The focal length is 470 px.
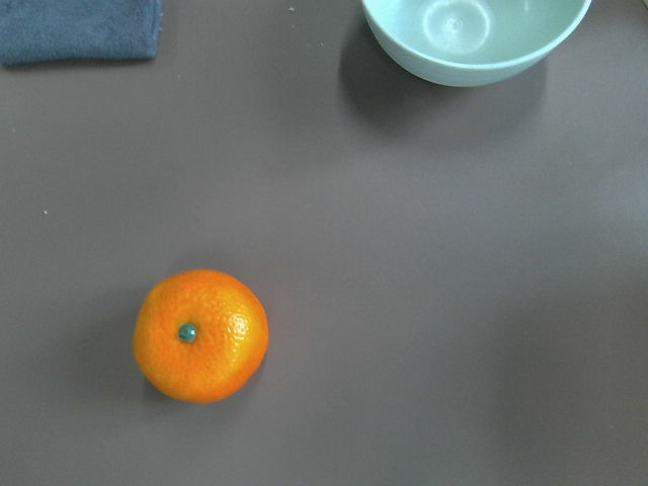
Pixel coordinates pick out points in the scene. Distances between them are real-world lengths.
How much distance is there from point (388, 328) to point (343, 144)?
0.122 metres

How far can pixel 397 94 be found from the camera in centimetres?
31.2

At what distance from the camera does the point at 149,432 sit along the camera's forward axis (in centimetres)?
28.2

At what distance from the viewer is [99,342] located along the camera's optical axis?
29.5 centimetres

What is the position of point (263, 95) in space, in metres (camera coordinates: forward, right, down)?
(0.320, -0.042, -0.100)

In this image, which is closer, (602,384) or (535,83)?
(602,384)

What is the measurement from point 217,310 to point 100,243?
0.120 m

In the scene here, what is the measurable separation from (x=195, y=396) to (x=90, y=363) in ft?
0.316

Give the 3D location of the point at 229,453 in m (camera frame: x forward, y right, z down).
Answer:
(0.277, -0.057, 0.125)

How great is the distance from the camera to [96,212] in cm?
31.3

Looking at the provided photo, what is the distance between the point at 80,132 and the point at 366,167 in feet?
0.654

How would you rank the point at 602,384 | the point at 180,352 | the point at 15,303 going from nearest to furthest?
the point at 180,352 < the point at 602,384 < the point at 15,303

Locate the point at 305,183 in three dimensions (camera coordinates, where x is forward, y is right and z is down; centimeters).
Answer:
(30.5, -1.3, -3.8)

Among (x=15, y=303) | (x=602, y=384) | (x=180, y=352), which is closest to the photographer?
(x=180, y=352)

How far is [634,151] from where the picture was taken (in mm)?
292

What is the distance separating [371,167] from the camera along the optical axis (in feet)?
0.997

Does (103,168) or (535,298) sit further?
(103,168)

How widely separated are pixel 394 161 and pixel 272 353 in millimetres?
144

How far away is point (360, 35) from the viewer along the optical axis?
1.058 feet

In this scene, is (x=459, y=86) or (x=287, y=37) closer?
(x=459, y=86)

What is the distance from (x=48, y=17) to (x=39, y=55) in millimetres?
28

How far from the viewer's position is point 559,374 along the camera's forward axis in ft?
0.890

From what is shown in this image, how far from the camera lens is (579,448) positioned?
26.3 centimetres
